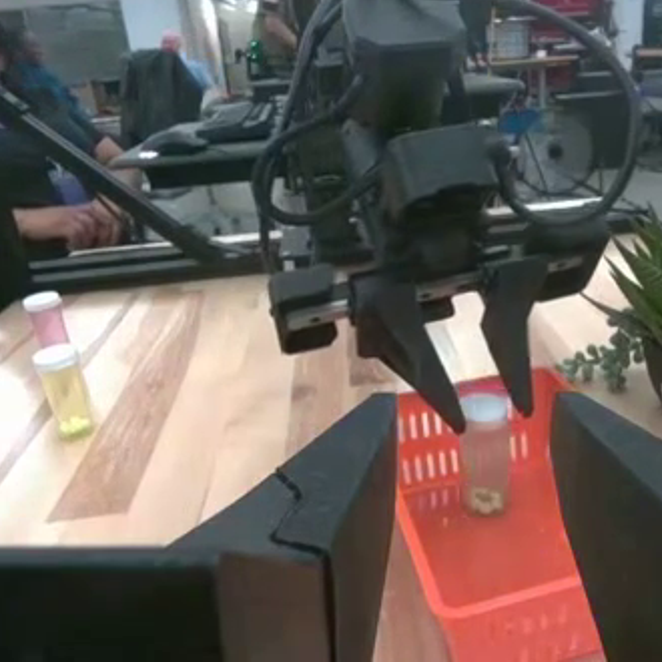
Prompt: how far r the fingers from the basket near (498, 574)
Response: 0.232 m

Prompt: how far r the fingers from the white cap near (57, 358)
Response: 0.416 m

